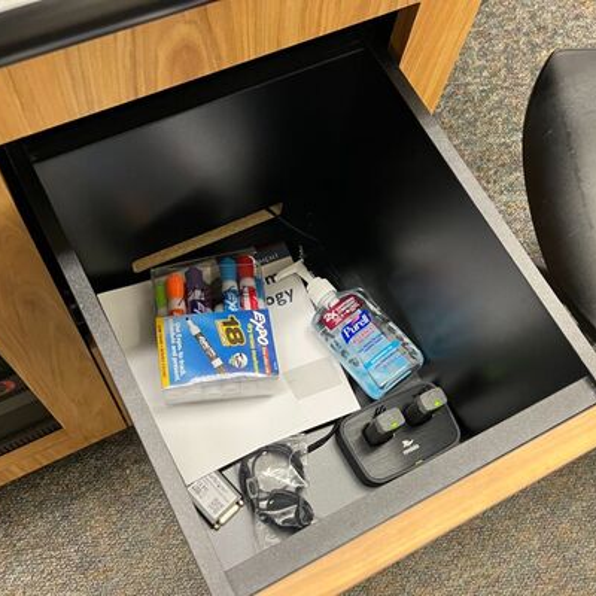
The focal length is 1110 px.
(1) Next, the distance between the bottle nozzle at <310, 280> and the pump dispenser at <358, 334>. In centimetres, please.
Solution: 7.8 centimeters.
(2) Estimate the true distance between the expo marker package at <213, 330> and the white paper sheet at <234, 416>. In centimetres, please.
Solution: 10.1 centimeters.
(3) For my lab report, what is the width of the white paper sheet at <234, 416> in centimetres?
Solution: 22.2 centimeters.
